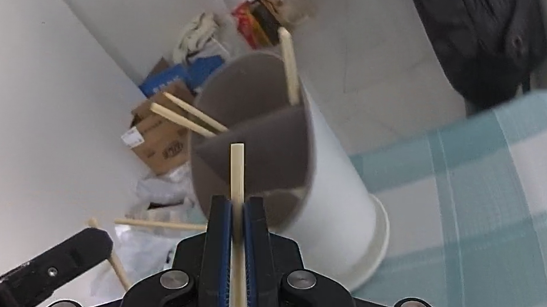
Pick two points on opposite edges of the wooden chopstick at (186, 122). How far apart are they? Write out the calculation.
True size ≈ 5.6 cm
Edges: (151, 105), (213, 136)
Size in pixels = √((213 - 151)² + (136 - 105)²) = 69 px
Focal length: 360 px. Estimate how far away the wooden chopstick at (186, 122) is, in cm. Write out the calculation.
Distance from the camera = focal length · true size / size in pixels = 360 · 5.6 / 69 = 29.2 cm
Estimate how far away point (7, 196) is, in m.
0.900
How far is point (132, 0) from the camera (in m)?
1.654
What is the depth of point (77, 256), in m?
0.160
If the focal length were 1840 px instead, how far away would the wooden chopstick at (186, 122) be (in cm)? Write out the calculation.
Distance from the camera = focal length · true size / size in pixels = 1840 · 5.6 / 69 = 149.3 cm
